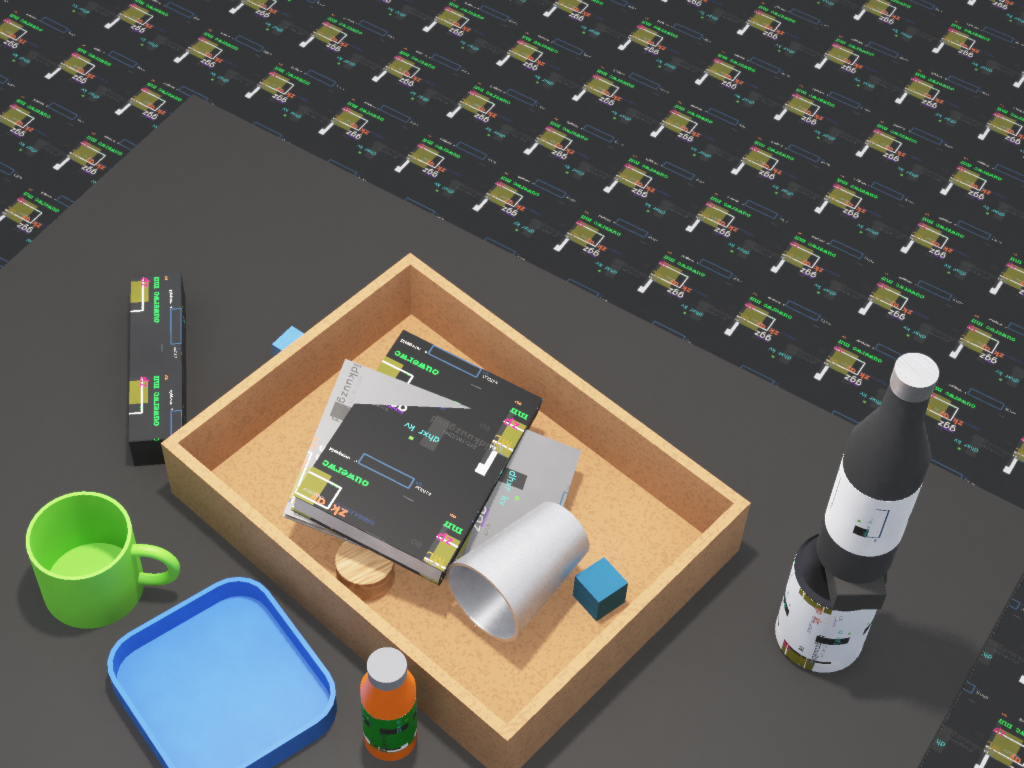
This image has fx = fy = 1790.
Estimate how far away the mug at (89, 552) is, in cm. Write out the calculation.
True size ~ 11.1 cm
Endpoints: (52, 501), (131, 609)
Apparent size = sqrt((131 - 52)**2 + (609 - 501)**2) = 134 px
Depth = focal length * true size / apparent size = 1790 * 11.1 / 134 = 148.3 cm
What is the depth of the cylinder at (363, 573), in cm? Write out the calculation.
True size ~ 5.1 cm
Endpoints: (335, 560), (390, 587)
Apparent size = sqrt((390 - 335)**2 + (587 - 560)**2) = 61 px
Depth = focal length * true size / apparent size = 1790 * 5.1 / 61 = 149.7 cm
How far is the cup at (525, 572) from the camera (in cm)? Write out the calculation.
True size ~ 12.1 cm
Endpoints: (465, 613), (585, 533)
Apparent size = sqrt((585 - 465)**2 + (613 - 533)**2) = 144 px
Depth = focal length * true size / apparent size = 1790 * 12.1 / 144 = 150.4 cm
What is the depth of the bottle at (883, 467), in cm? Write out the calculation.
True size ~ 5.8 cm
Endpoints: (844, 454), (922, 480)
Apparent size = sqrt((922 - 844)**2 + (480 - 454)**2) = 82 px
Depth = focal length * true size / apparent size = 1790 * 5.8 / 82 = 126.6 cm
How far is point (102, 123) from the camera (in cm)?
313.0
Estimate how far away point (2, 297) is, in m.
1.702
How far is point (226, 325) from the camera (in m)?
1.689
